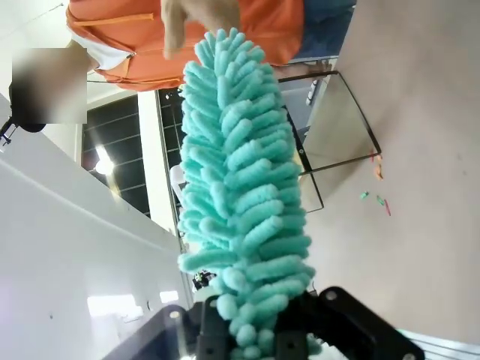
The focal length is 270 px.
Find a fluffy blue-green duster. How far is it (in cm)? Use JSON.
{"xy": [244, 215], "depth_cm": 10.7}
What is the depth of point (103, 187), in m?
3.175
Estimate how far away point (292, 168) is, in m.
0.114
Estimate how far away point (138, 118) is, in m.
5.757
